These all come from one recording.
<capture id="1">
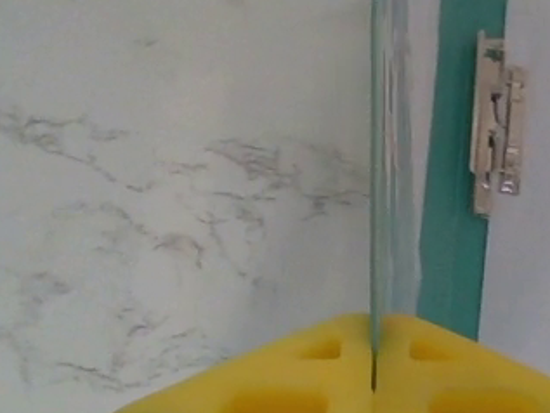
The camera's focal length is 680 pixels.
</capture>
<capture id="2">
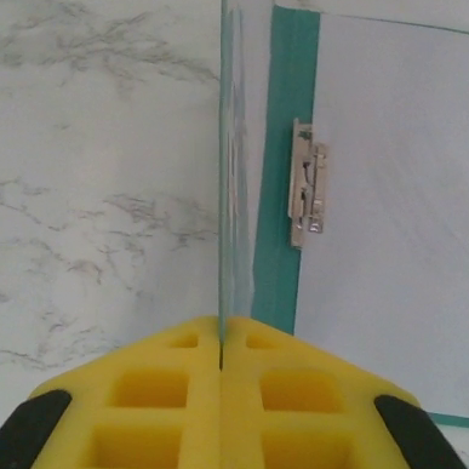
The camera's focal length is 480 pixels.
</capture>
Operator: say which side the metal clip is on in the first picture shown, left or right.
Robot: right
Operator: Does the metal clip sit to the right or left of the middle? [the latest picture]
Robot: right
